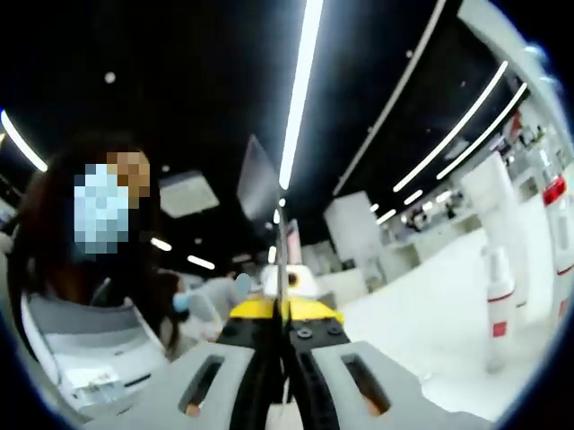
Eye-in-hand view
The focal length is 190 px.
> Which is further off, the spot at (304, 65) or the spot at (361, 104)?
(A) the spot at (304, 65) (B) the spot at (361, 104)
(B)
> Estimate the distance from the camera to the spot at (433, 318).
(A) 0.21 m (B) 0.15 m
(A)
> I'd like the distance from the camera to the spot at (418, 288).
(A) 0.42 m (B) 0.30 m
(A)
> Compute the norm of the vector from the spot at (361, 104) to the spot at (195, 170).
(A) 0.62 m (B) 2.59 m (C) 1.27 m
(B)
